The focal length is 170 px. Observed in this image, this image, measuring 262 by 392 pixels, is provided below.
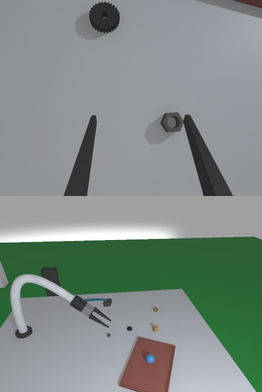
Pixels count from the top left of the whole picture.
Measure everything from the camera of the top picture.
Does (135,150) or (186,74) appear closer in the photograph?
(135,150)

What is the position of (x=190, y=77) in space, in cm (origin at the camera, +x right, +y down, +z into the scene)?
(6.7, -2.3, 19.8)

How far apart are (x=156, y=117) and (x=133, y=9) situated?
130mm

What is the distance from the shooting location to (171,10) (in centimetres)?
21.1

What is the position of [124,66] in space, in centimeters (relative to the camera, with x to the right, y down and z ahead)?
(-0.7, -3.5, 19.1)

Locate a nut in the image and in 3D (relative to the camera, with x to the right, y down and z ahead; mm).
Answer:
(177, 120), at (48, 23, 181)

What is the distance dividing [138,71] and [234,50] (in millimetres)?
122

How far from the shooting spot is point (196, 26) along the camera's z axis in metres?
0.21

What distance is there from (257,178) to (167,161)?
9.8 cm

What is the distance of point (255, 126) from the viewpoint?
196 millimetres

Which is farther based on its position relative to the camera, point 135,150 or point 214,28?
point 214,28

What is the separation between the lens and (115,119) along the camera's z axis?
17.9cm

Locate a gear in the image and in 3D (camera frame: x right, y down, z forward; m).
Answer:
(104, 12), at (-0.029, -0.095, 0.191)

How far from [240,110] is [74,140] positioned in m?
0.18

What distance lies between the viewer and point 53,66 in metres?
0.18

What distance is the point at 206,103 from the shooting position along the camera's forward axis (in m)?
0.19

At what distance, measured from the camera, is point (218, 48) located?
8.23 inches

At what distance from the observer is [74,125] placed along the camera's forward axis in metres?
0.17
